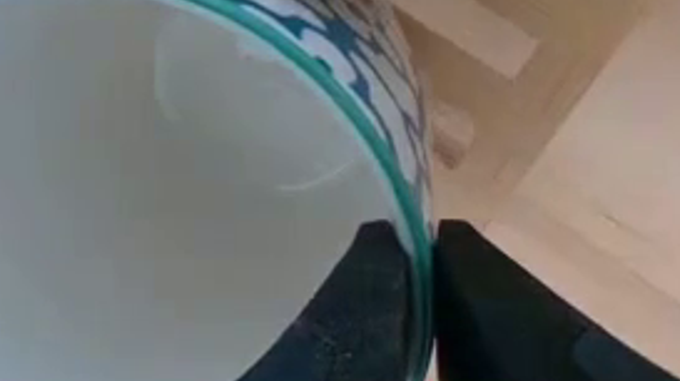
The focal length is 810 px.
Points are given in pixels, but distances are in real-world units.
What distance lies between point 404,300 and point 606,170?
29.8 cm

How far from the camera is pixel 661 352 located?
0.38m

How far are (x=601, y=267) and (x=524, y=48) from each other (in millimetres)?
209

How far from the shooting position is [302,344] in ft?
0.24

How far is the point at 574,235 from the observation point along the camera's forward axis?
37.2 centimetres

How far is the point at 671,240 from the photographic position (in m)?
0.36

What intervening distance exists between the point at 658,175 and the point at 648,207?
0.01 meters

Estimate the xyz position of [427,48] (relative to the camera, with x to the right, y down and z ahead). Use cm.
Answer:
(2.2, -3.5, 19.8)

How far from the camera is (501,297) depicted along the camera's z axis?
83mm

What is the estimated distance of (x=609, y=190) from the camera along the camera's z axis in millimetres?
361

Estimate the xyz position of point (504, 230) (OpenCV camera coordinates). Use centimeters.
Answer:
(7.7, 1.8, 38.3)

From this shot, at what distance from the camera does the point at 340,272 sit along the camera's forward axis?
90 millimetres

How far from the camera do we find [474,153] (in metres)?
0.20

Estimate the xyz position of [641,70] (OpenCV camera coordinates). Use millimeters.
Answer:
(129, -51, 341)

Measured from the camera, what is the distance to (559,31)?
0.611 feet

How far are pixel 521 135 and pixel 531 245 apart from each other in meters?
0.19
